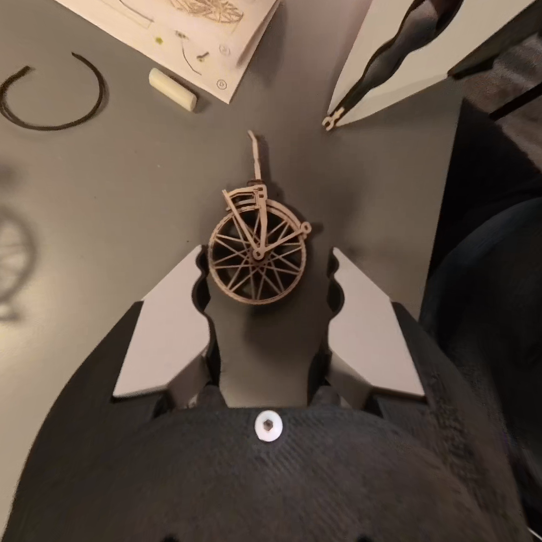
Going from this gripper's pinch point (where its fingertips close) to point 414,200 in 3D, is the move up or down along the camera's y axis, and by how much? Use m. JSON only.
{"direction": "up", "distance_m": 0.042}

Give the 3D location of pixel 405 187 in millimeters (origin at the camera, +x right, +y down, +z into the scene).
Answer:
(108, -67, 183)

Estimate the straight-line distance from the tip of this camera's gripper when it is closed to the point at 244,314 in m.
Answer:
0.049

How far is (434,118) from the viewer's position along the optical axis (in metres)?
0.188

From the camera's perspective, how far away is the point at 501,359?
188 millimetres

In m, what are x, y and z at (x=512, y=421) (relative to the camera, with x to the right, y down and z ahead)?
(0.190, 0.118, 0.178)

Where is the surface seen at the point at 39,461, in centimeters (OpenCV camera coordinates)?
(-4.9, 4.0, 4.8)

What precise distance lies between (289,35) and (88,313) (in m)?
0.232

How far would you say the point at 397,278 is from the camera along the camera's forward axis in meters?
0.181

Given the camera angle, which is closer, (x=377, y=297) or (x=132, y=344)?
(x=132, y=344)

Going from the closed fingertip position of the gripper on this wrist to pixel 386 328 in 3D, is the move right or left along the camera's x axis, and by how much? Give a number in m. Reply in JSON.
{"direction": "right", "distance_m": 0.040}

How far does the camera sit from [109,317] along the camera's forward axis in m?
0.140

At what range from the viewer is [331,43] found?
170 millimetres

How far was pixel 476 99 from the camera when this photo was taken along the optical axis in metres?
1.051

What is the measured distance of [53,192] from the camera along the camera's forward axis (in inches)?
5.30

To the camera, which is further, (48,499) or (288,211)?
(288,211)

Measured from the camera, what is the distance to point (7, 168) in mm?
130

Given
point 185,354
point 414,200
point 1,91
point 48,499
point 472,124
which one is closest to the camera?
point 48,499

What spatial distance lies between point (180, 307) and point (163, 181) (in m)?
0.100

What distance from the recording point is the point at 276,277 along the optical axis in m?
0.157

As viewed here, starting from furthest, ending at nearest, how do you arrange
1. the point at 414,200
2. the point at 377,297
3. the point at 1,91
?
the point at 414,200
the point at 1,91
the point at 377,297

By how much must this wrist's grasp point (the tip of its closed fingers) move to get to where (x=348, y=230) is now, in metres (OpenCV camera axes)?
(0.058, -0.016, 0.021)

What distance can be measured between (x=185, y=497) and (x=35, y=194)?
175mm

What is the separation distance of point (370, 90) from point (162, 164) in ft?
0.460

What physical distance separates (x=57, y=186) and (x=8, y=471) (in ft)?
0.544

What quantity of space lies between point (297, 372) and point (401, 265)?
116mm

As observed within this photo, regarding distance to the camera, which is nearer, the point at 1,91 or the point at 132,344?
the point at 132,344
